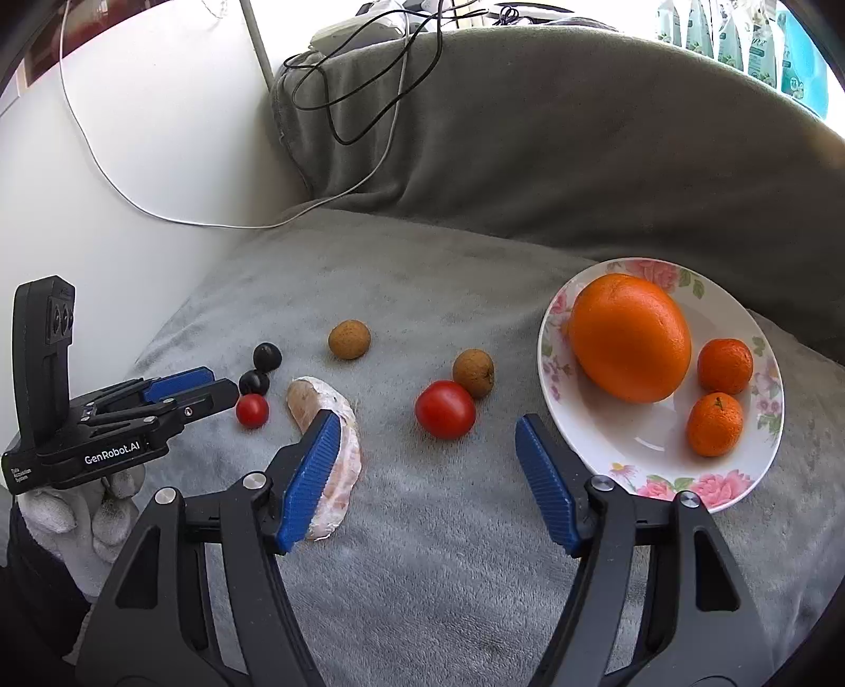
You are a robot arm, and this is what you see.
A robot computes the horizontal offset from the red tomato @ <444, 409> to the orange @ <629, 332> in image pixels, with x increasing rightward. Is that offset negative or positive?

positive

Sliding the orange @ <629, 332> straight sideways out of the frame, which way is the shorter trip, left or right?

right

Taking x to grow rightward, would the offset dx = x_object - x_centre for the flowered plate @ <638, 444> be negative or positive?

positive

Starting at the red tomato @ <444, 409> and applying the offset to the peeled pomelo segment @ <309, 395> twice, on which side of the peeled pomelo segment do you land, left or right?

left

